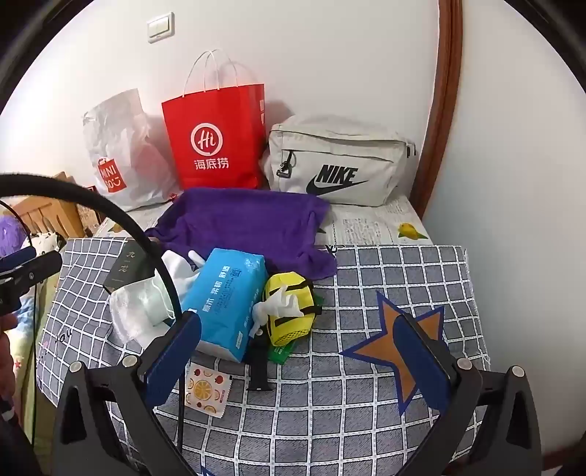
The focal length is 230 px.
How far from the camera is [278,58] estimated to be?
0.424 metres

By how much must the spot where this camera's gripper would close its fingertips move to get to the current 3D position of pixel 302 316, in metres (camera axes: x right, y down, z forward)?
(0.004, 0.043, 0.127)

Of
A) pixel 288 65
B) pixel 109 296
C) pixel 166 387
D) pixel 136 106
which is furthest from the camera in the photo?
pixel 288 65

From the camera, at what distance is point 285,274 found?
1.121 ft

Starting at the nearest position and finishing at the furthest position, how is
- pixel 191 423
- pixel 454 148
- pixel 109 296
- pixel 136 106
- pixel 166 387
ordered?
pixel 166 387
pixel 191 423
pixel 109 296
pixel 136 106
pixel 454 148

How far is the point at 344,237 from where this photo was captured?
0.455m

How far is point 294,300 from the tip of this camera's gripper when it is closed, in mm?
130

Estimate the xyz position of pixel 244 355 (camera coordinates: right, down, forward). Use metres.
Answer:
(-0.072, 0.143, 0.273)

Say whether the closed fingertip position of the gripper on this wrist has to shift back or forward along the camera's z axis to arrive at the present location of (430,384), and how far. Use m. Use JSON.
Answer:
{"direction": "back", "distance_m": 0.066}

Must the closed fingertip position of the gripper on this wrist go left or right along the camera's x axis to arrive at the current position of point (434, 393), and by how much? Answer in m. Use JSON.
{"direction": "right", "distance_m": 0.049}

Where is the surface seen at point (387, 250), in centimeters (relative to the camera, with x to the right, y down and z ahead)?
(16.7, 0.3, 39.6)

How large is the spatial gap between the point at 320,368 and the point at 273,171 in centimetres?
42.1

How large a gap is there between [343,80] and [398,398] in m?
0.688

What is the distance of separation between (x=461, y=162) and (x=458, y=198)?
4.08 inches

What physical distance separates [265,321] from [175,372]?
0.223 meters

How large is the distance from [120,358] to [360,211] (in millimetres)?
573

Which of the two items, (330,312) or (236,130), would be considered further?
(236,130)

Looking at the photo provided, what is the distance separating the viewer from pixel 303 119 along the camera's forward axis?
46.4 cm

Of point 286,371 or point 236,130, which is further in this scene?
point 236,130

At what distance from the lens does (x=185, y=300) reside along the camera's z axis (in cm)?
27.6

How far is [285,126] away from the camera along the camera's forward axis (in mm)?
453

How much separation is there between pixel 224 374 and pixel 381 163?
51.9 cm

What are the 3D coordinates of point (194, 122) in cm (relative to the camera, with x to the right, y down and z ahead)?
(-23.8, -29.2, 42.0)

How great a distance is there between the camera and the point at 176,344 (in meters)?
0.079

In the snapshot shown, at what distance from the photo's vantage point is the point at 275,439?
192 millimetres

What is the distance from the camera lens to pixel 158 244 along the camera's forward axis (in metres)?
0.355

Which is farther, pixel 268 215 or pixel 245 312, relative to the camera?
pixel 268 215
